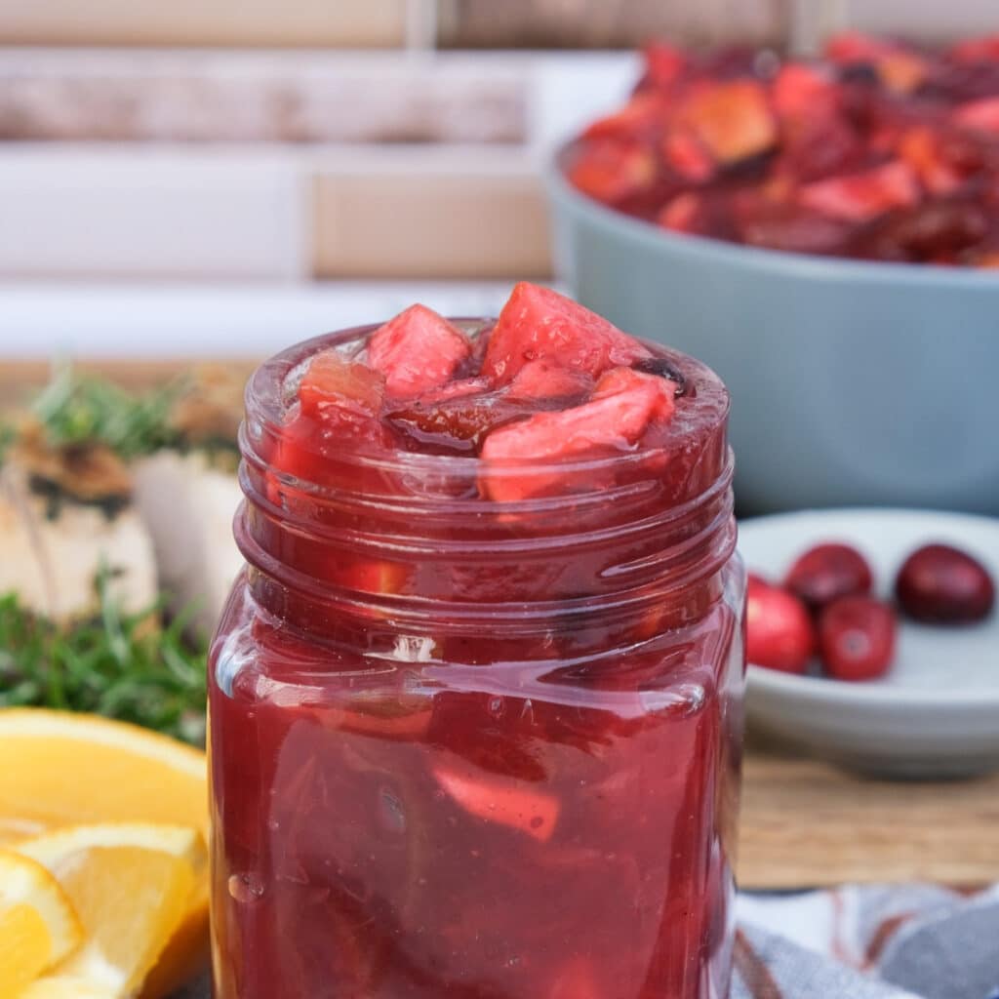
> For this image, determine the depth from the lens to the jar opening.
I'd estimate 0.279 metres.
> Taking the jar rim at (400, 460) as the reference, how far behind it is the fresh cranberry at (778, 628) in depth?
The fresh cranberry at (778, 628) is farther by 0.129 metres.
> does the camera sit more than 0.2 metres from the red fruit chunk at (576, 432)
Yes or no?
Yes.
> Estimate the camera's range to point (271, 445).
0.289 metres or so.
